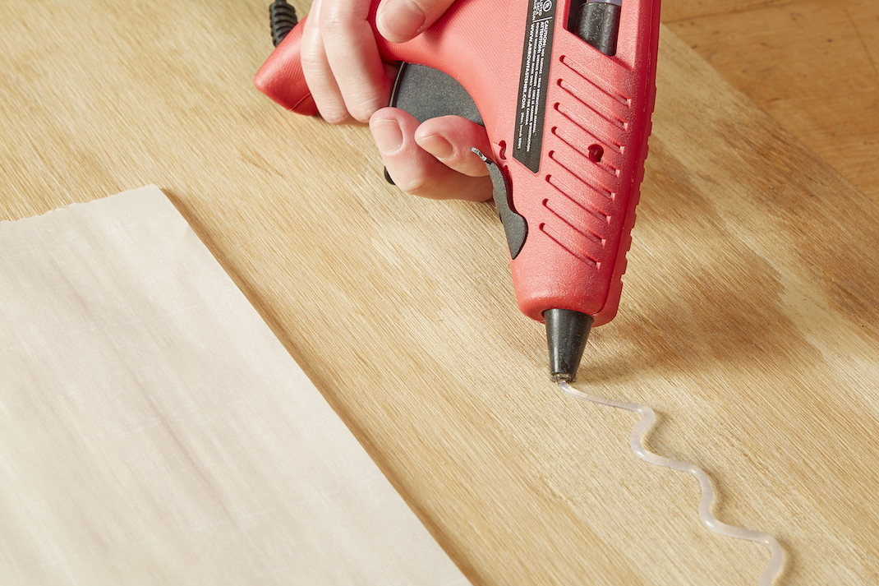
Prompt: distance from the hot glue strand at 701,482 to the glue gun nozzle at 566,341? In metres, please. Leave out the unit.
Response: 0.07

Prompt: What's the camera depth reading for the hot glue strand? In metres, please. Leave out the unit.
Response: 0.36

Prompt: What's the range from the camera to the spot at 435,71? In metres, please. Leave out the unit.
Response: 0.44

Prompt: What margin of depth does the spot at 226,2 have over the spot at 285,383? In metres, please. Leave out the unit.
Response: 0.15

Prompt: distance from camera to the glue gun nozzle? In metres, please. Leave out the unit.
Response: 0.37

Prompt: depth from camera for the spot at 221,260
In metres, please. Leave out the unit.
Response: 0.42

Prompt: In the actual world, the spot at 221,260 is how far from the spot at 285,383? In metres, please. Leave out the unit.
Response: 0.07

